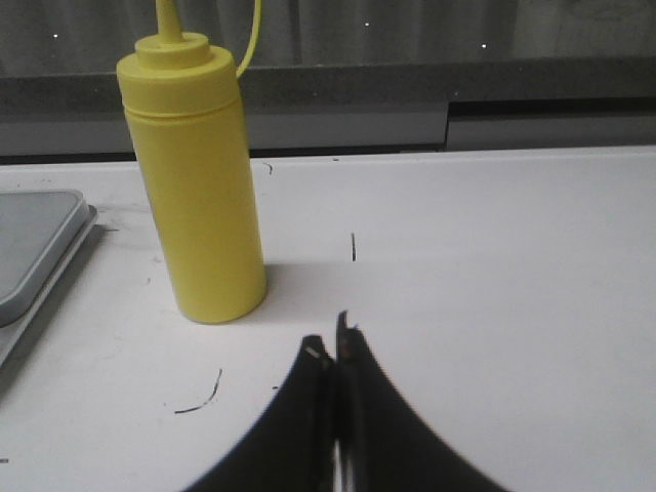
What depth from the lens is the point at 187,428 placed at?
273mm

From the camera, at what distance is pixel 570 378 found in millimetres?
292

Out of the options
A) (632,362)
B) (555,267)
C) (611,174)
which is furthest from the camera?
(611,174)

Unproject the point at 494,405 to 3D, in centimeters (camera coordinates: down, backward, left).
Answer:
(9.4, -27.9, -9.3)

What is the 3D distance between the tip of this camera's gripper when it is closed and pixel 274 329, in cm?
22.1

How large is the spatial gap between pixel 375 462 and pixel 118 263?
37.2cm

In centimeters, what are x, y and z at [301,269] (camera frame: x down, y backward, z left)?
(2.7, -38.6, 1.8)

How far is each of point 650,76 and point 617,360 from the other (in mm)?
321

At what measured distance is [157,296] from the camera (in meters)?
0.363

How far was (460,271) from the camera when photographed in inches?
14.83

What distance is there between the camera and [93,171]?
535 mm

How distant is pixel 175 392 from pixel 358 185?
0.886 feet

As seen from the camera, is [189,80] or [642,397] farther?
[642,397]

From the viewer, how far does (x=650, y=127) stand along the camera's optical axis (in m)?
0.532

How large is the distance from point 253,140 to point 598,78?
34.6 cm

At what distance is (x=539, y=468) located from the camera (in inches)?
9.79

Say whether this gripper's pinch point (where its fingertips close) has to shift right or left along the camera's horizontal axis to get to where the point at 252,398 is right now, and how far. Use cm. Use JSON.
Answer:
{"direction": "left", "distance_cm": 4.4}

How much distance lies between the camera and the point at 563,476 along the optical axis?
0.245 meters

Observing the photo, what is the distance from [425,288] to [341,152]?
0.235m

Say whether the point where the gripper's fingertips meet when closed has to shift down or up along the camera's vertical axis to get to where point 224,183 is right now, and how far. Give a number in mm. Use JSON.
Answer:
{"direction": "up", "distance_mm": 60}

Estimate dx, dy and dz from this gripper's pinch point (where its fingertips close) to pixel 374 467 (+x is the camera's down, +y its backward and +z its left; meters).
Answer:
(-0.002, 0.052, -0.003)

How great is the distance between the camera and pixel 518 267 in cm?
37.9

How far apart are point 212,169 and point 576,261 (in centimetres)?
27.7

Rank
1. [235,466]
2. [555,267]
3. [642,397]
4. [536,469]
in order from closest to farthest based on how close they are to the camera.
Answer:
[235,466] < [536,469] < [642,397] < [555,267]

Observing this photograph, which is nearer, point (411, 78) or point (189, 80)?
point (189, 80)

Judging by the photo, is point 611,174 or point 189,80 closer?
point 189,80

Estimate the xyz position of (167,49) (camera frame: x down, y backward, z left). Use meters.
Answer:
(-0.091, -0.251, 0.078)
